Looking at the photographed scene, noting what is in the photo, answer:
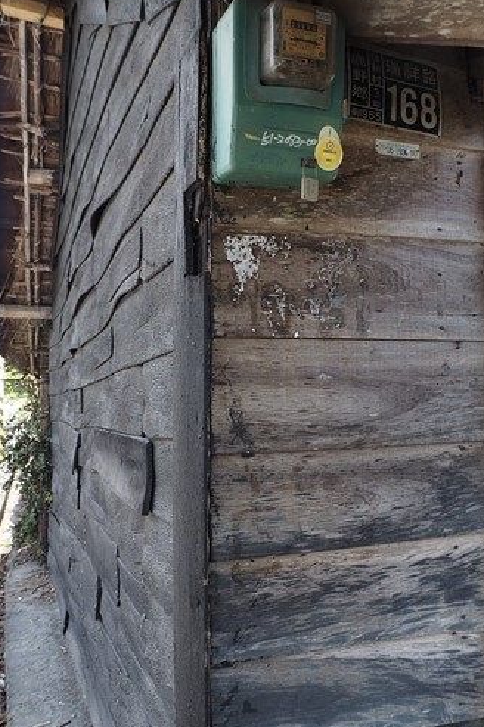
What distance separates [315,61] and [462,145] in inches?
22.2

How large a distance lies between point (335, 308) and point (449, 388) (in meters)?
0.39

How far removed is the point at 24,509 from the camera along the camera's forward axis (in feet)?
27.0

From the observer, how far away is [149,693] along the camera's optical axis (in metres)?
1.90

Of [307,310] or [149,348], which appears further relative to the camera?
[149,348]

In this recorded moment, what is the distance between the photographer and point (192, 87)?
153 centimetres

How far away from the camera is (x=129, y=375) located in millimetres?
2379

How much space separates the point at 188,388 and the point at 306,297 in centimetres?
37

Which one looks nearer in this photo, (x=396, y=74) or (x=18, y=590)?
(x=396, y=74)

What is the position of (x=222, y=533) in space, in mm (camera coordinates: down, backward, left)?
(400, -1390, 47)

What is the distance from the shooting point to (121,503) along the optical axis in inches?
95.5

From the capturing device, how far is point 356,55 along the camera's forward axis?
5.05 feet

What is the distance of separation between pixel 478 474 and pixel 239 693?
850mm

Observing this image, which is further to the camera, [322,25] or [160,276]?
[160,276]

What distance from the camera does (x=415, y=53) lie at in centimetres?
162

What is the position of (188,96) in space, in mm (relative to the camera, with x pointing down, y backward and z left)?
(-661, -1562, 133)

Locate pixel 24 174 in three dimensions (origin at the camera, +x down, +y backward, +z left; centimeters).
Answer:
(-149, -498, 173)

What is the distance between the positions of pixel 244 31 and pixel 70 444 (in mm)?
3789

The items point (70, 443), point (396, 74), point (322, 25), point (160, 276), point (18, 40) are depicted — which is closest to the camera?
point (322, 25)

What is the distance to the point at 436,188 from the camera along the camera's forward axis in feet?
5.34

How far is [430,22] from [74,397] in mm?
3644

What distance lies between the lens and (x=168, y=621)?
1.68m

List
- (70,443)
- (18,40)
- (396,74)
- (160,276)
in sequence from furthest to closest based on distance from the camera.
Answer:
(70,443), (18,40), (160,276), (396,74)
